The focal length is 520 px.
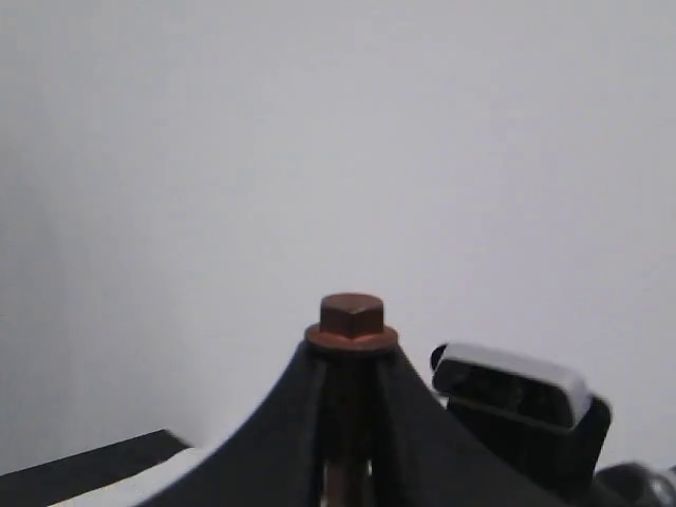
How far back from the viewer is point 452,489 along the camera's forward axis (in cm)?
6.5

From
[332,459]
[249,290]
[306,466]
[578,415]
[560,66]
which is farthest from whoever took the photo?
[249,290]

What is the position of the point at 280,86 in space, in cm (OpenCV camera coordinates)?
(-8.6, -21.3, 76.6)

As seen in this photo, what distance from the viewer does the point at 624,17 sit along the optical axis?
0.590m

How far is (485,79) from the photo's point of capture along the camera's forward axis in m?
0.651

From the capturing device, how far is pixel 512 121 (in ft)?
2.100

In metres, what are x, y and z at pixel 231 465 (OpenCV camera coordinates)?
(-0.014, 0.031, 0.069)

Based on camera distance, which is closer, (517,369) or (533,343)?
(517,369)

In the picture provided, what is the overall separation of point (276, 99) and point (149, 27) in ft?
0.822

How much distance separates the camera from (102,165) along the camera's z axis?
2.858 feet

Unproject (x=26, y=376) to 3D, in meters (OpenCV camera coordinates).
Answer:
(-0.548, 0.256, 0.926)

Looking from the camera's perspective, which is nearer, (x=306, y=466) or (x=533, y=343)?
(x=306, y=466)

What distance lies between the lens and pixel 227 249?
2.685 feet

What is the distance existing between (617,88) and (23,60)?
2.873 ft

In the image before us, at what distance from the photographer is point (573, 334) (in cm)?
62.3

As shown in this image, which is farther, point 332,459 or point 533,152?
point 533,152

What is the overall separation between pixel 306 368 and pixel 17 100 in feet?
3.217

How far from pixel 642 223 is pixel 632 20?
227 mm

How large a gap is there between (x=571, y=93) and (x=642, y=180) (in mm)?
126

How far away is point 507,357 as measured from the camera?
0.277 meters

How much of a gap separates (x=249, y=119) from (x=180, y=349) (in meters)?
0.397

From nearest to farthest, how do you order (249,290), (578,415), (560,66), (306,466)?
1. (306,466)
2. (578,415)
3. (560,66)
4. (249,290)

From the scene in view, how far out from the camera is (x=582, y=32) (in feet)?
1.990
